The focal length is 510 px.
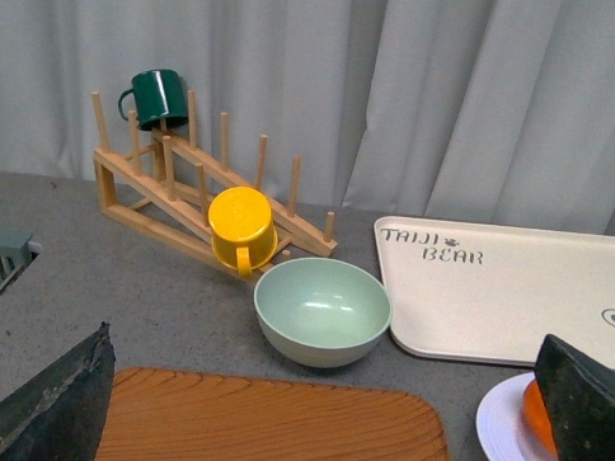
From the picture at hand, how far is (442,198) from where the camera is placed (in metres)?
0.763

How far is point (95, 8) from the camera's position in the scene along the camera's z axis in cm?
67.4

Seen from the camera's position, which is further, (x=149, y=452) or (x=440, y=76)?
(x=440, y=76)

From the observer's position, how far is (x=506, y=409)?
0.439m

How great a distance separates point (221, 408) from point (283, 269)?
6.56 inches

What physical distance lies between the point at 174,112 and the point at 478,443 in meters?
0.542

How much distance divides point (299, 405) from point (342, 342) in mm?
98

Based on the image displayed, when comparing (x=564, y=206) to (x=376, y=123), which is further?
(x=564, y=206)

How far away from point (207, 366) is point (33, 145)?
0.516 meters

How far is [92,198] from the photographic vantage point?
75.0 centimetres

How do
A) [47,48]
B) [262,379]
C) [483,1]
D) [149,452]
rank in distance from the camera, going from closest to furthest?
[149,452], [262,379], [483,1], [47,48]

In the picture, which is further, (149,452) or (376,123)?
(376,123)

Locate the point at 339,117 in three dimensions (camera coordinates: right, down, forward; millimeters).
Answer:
(44, -156, 719)

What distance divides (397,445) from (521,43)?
0.500 meters

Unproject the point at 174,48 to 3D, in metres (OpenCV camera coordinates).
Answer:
(-0.184, -0.251, 0.702)

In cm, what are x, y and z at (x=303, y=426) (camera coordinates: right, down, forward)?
(-0.4, 16.6, 42.2)

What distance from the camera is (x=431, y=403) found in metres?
0.473

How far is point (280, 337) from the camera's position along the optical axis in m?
0.451

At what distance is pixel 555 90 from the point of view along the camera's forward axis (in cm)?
68.7

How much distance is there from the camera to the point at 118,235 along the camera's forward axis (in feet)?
2.199

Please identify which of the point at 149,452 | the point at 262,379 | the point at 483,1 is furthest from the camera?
the point at 483,1

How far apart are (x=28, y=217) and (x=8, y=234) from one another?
0.189 ft

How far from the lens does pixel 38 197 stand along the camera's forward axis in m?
0.739
